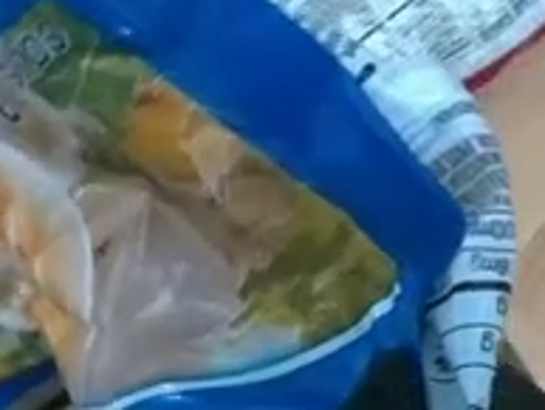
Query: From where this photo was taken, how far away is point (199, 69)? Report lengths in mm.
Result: 107
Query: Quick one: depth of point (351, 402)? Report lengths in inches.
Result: 3.5
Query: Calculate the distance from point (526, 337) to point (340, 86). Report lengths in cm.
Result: 21.6
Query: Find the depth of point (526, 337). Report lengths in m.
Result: 0.299
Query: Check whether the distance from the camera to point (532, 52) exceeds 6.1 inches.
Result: yes
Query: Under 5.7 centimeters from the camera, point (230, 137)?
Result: no
